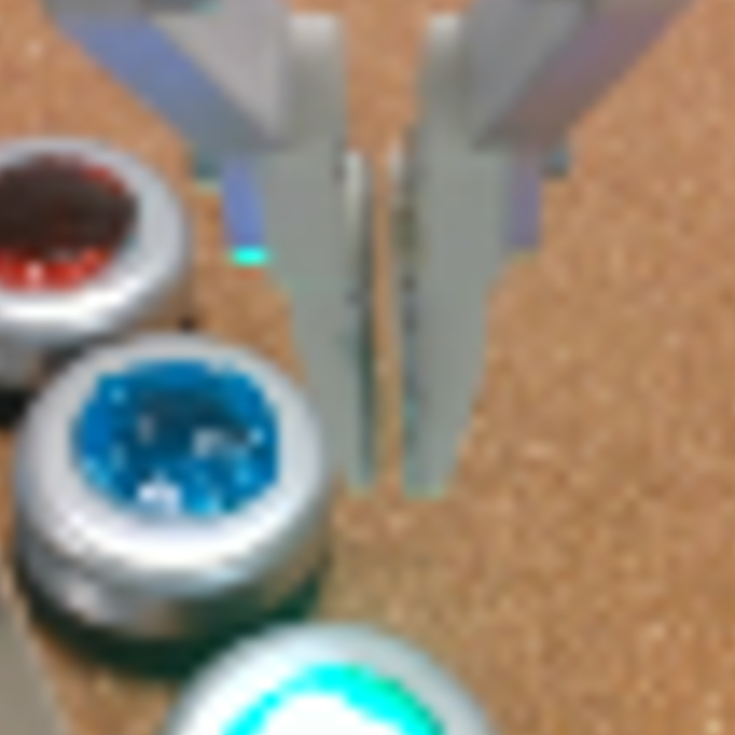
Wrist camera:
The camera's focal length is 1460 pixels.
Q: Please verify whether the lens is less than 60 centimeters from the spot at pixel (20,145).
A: Yes.
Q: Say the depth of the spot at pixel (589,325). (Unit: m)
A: 0.396 meters.
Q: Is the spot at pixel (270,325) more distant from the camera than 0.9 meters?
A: No.
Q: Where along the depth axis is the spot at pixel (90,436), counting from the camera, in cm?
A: 30.1 centimeters.
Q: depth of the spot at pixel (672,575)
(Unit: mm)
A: 344 millimeters.
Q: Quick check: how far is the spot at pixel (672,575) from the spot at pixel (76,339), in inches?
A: 5.9 inches.
